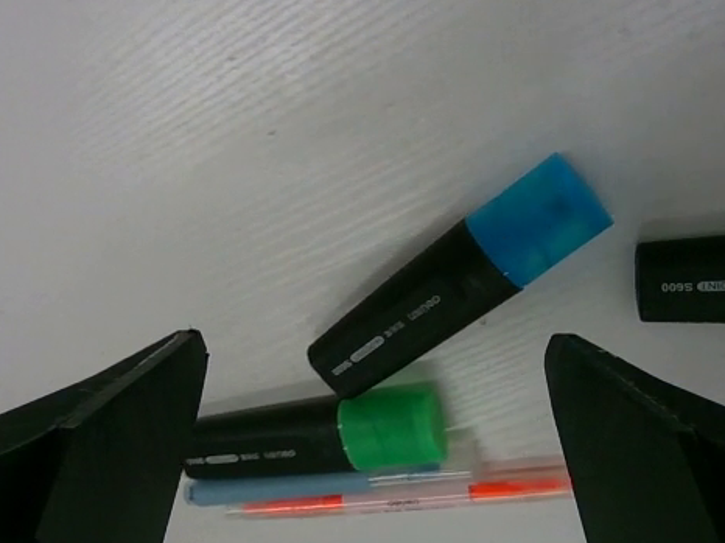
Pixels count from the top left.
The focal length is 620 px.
Passing an item from the spot of the green-cap highlighter seen at (316, 431) to the spot of the blue-cap highlighter seen at (456, 296), which image direction does it move: left or right? Right
A curtain drawn sideways across the camera's view hides the blue-cap highlighter seen at (456, 296) sooner than the green-cap highlighter seen at (316, 431). Was it drawn from the right or left? Right
If a loop walks image rows from top to bottom, which of the green-cap highlighter seen at (316, 431) or the blue-cap highlighter seen at (456, 296) does it hit last? The green-cap highlighter
